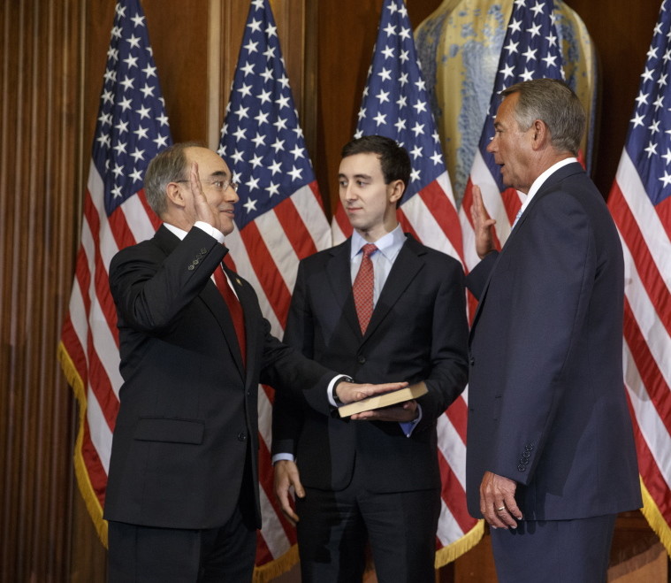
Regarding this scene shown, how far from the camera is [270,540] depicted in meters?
3.57

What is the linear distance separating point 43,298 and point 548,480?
2.53 meters

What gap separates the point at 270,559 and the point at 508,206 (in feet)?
5.51

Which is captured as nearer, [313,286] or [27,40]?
[313,286]

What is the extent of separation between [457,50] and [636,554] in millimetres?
2283

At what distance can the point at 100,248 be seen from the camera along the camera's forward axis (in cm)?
372

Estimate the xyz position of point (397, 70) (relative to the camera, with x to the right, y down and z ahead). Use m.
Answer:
(0.26, -0.93, 3.82)

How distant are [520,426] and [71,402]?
2.44m

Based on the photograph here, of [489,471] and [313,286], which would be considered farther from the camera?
[313,286]

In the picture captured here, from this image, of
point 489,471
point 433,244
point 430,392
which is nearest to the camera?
point 489,471

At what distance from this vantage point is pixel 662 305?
334 cm

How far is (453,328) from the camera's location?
9.71ft

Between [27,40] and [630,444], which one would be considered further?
[27,40]

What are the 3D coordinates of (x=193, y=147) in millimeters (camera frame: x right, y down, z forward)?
(-429, -434, 2738)

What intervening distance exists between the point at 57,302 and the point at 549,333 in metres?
2.49

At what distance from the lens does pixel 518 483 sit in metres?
2.10

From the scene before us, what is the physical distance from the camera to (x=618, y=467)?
213 centimetres

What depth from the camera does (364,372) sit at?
2.91 m

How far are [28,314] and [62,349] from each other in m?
0.26

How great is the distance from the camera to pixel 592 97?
3951 mm

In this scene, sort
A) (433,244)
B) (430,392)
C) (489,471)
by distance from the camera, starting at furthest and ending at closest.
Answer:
(433,244) → (430,392) → (489,471)

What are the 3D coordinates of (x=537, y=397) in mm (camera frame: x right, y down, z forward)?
(450, 237, 2029)

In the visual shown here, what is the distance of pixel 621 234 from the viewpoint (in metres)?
3.45
